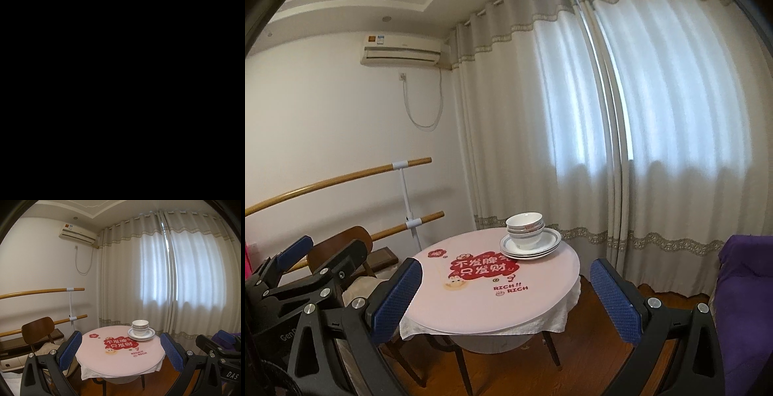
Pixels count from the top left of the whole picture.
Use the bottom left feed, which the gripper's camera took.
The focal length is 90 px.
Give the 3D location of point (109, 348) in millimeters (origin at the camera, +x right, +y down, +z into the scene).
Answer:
(-67, 270, 539)

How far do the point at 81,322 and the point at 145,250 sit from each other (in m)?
1.89

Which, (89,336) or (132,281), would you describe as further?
(132,281)

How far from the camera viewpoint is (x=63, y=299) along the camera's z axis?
1542 millimetres

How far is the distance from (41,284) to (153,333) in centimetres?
175.7

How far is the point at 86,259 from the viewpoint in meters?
1.86

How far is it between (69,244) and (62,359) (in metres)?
2.16

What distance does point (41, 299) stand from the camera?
1.17 metres

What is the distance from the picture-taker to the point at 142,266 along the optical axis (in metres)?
1.38

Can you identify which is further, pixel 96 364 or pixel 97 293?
pixel 97 293

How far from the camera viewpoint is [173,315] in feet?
3.74

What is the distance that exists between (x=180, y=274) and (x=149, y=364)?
1.19m

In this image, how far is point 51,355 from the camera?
0.06m

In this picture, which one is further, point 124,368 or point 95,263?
point 95,263

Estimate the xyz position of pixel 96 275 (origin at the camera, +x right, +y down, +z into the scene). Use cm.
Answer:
(-57.0, -72.3, 215.3)

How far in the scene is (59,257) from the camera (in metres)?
1.35

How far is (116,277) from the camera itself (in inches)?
67.23
